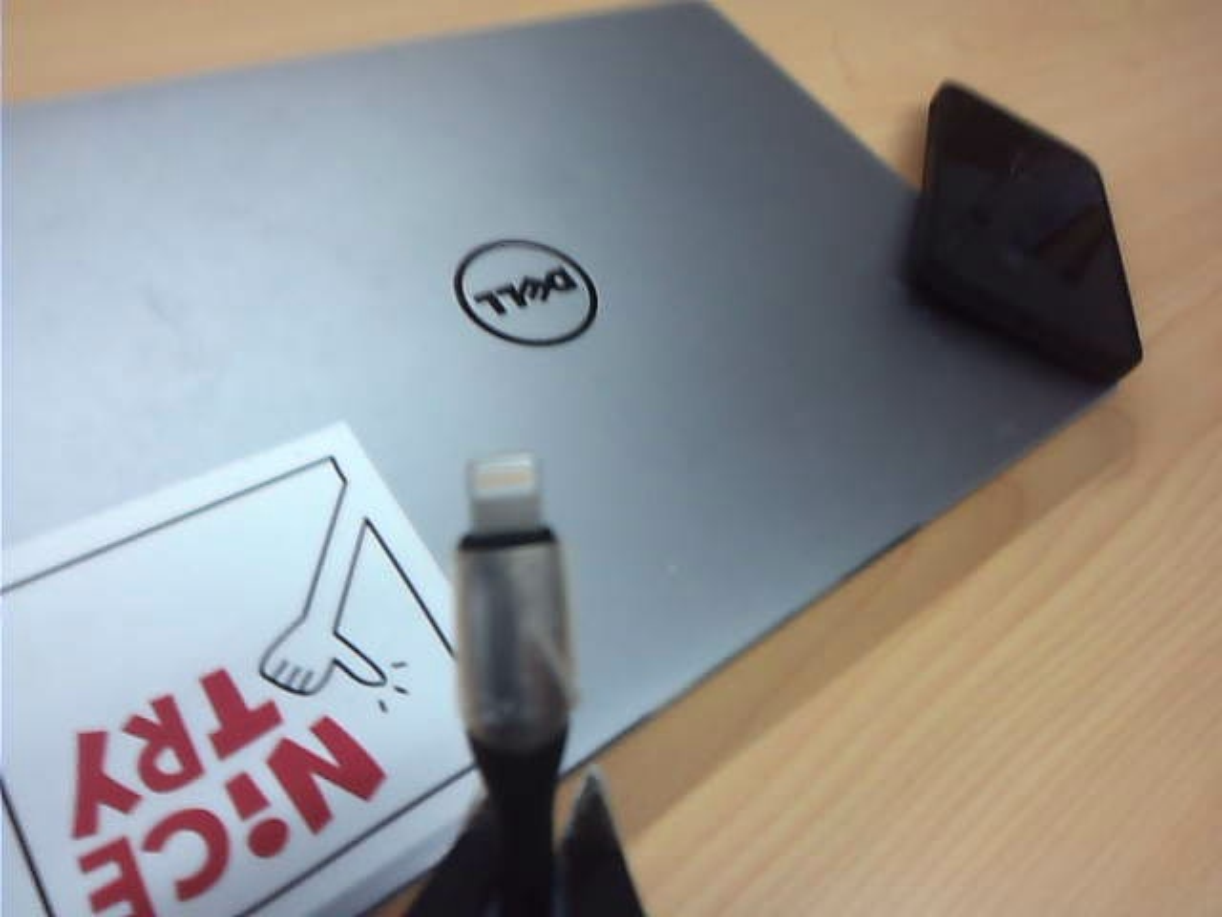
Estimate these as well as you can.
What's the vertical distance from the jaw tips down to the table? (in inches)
approximately 3.7 inches
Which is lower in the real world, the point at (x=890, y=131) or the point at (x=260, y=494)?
the point at (x=890, y=131)
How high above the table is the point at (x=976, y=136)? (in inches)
approximately 0.9 inches
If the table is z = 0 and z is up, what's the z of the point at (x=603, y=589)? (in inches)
approximately 0.8 inches
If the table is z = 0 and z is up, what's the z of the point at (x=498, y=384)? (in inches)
approximately 0.8 inches
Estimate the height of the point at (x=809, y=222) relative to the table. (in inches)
approximately 0.8 inches
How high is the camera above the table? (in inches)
approximately 7.6 inches
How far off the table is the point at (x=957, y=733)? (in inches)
approximately 0.0 inches
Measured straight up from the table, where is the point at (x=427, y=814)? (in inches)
approximately 0.8 inches
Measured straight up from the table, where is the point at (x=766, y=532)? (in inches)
approximately 0.8 inches
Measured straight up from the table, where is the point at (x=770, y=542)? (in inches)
approximately 0.8 inches
